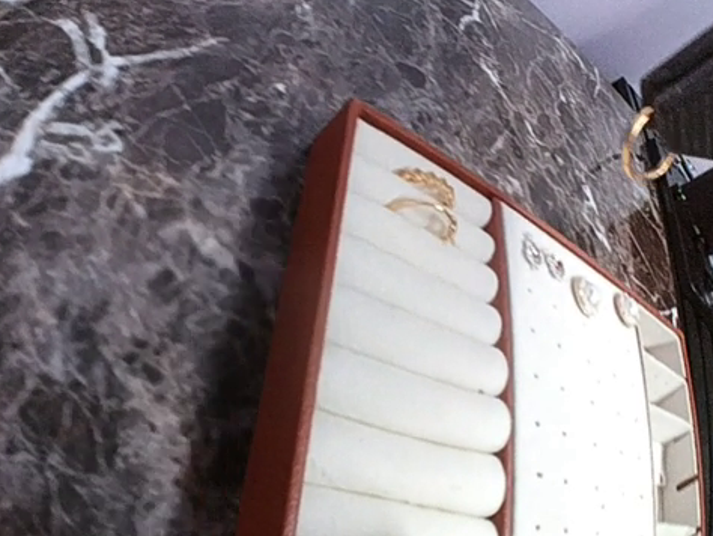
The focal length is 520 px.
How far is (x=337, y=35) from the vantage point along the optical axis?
0.203 meters

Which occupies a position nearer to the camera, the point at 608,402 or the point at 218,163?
the point at 218,163

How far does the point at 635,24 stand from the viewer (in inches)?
18.62

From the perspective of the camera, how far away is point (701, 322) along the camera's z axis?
335mm

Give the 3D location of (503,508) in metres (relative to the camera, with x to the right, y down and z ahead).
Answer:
(0.038, 0.059, 0.116)

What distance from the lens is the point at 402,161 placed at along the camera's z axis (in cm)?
15.1

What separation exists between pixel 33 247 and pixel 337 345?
72 mm

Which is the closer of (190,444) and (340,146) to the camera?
(190,444)

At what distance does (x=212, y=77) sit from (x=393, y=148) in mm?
61

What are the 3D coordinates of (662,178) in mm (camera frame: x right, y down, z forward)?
(276, -84, 407)

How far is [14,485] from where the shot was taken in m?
0.077

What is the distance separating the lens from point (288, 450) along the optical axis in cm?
9.3

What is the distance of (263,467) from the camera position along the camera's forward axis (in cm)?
9.8

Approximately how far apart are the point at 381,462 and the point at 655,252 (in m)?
0.308

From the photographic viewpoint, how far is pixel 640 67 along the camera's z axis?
0.512 meters

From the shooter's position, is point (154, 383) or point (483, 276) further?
point (483, 276)

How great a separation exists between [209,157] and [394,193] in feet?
0.172

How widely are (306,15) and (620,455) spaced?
8.11 inches

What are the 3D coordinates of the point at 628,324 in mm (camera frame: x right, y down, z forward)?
(111, 21, 191)

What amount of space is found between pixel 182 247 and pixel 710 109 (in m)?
0.137

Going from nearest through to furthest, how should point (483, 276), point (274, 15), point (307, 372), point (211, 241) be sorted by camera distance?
point (307, 372) < point (211, 241) < point (483, 276) < point (274, 15)

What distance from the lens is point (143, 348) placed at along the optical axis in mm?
105

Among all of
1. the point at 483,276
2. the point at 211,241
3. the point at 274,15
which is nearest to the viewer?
the point at 211,241
